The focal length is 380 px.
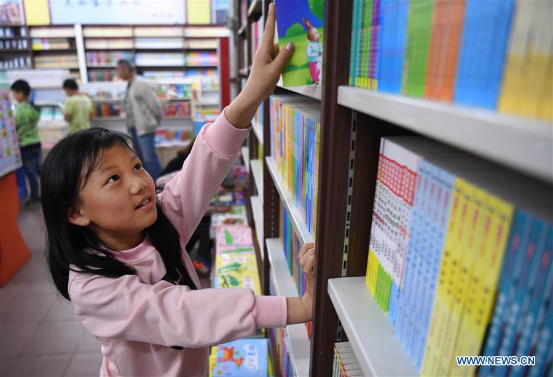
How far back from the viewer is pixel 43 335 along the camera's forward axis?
251 centimetres

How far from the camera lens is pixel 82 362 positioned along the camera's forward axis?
2279 mm

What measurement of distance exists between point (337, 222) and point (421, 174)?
0.27 metres

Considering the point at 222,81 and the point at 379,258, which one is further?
the point at 222,81

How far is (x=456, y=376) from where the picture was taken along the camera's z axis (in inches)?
19.5

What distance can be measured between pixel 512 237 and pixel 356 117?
42 cm

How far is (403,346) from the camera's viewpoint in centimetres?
64

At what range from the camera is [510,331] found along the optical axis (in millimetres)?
410

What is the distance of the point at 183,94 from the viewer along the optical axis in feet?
20.5

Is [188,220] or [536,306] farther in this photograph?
[188,220]

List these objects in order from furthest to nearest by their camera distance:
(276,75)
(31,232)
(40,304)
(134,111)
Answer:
(134,111)
(31,232)
(40,304)
(276,75)

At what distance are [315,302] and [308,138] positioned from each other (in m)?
0.42

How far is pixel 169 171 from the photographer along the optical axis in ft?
10.5

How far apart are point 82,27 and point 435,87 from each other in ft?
31.6

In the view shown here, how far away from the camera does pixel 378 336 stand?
2.19ft

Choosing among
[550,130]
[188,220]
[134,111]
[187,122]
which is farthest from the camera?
[187,122]

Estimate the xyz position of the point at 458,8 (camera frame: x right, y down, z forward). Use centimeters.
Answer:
(20, -19, 41)

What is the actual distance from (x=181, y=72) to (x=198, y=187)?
8.28 m

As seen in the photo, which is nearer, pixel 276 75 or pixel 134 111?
pixel 276 75

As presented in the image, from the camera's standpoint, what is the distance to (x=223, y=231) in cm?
297

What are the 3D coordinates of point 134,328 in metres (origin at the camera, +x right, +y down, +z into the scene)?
(-0.32, 0.31, 0.84)

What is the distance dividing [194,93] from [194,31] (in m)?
2.29

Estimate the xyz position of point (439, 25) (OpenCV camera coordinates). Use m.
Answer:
(0.19, -0.19, 0.44)
